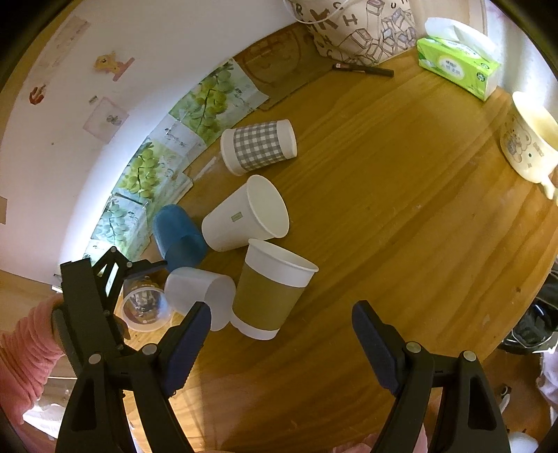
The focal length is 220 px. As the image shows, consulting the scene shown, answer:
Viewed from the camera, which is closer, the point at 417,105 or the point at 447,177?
the point at 447,177

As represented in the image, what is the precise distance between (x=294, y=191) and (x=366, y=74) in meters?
0.264

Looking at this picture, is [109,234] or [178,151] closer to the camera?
[178,151]

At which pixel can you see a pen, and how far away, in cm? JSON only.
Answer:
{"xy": [362, 70], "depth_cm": 26.1}

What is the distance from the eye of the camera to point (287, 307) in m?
0.194

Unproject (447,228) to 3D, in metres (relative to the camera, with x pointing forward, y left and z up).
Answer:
(0.174, -0.171, 0.018)

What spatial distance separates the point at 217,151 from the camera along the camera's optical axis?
0.365m

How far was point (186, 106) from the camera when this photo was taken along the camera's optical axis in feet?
1.039

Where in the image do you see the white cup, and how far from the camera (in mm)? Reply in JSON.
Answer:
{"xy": [198, 289], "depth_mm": 227}

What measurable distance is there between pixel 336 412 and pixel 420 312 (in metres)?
0.137

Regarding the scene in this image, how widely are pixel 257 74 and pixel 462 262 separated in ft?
1.512

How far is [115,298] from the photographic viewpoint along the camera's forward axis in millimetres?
177

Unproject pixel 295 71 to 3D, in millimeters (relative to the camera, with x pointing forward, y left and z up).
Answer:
(336, -27, 361)

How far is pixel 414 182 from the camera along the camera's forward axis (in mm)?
200

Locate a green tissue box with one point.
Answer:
[457,62]

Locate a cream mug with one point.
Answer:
(530, 146)

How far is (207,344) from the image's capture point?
10.58 inches

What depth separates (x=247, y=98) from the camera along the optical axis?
14.30 inches

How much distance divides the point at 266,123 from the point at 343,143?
0.103 m

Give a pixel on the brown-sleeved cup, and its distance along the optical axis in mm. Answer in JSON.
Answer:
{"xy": [268, 296], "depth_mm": 182}

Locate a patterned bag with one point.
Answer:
(359, 31)

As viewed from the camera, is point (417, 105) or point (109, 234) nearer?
point (417, 105)

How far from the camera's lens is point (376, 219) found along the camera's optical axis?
0.695 ft
